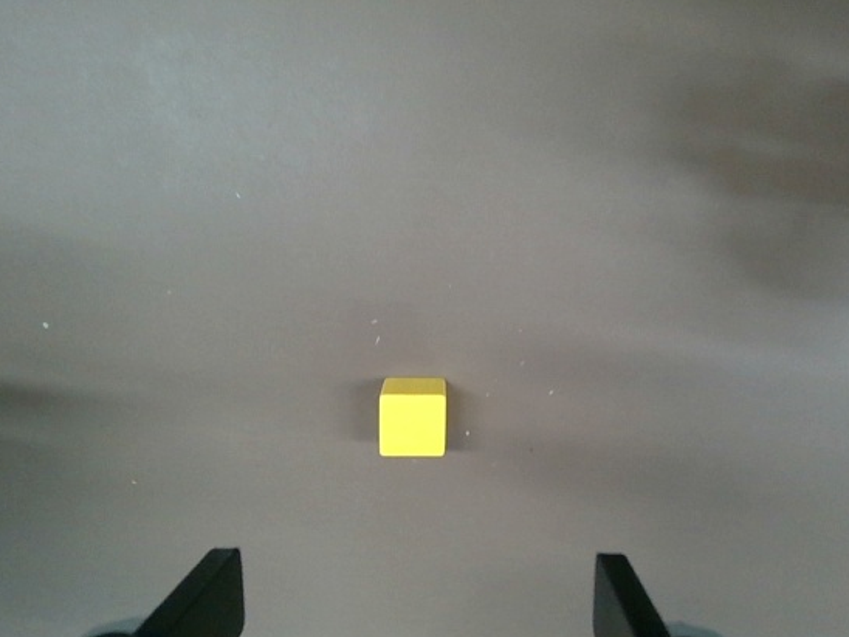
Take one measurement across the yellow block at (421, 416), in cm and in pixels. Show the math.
Actual size ≈ 4.8 cm
Opposite edges: (380, 416), (445, 416)
Size in the image = 445 - 380 = 65 px
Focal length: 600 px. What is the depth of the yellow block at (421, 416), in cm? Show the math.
Distance = focal length × actual size / size in the image = 600 × 4.8 / 65 = 44.3 cm
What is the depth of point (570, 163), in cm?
45.6
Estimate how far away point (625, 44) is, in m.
0.437
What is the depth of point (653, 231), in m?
0.469
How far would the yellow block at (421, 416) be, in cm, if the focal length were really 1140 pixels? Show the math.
Distance = focal length × actual size / size in the image = 1140 × 4.8 / 65 = 84.2 cm
